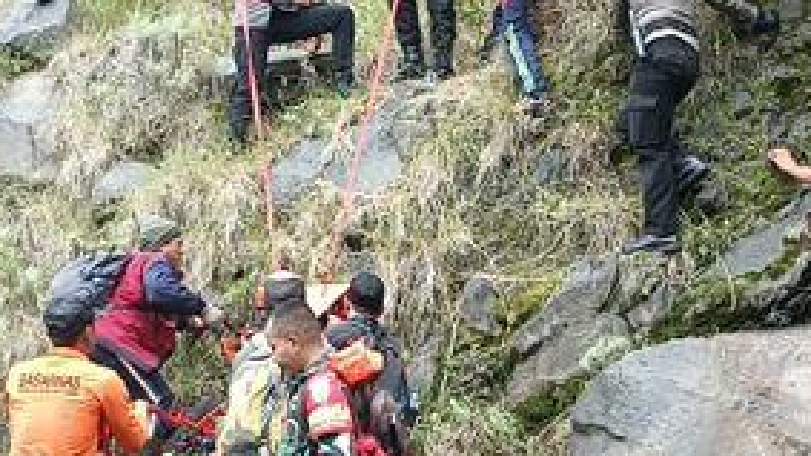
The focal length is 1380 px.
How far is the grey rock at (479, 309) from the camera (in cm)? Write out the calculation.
Endpoints: (479, 275), (479, 334)
Physical span ≈ 34.6 cm
Apparent span = 334 - 275 = 59 px
Depth = focal length * physical span / apparent span = 1380 * 34.6 / 59 = 809.3 cm
